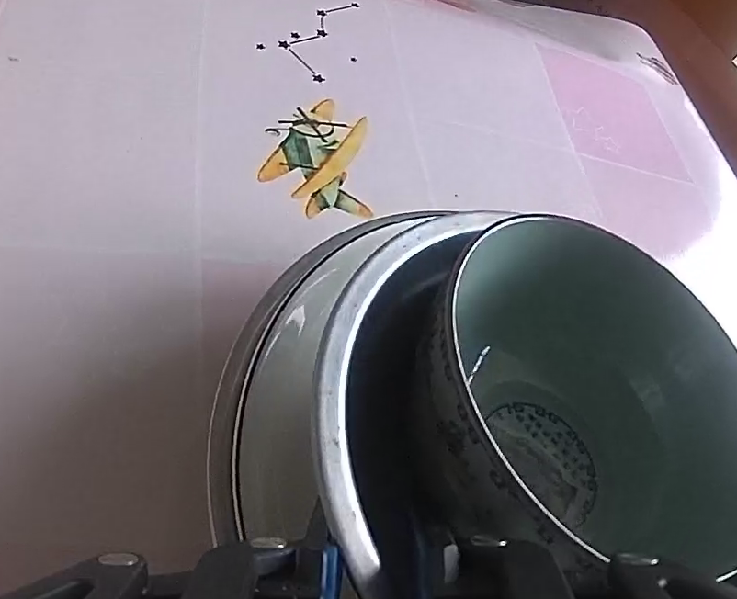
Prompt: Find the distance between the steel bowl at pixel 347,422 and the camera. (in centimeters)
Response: About 13.7 centimetres.

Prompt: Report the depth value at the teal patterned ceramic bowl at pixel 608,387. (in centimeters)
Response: About 20.7 centimetres.

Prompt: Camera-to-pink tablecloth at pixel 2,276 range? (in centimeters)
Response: About 20.3 centimetres.

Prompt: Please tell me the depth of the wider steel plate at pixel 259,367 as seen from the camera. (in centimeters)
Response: About 16.4 centimetres.

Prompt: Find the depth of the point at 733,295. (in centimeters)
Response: About 35.0 centimetres.

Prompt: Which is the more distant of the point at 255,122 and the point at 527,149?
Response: The point at 527,149.

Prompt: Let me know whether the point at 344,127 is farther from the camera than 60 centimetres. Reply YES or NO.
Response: NO.

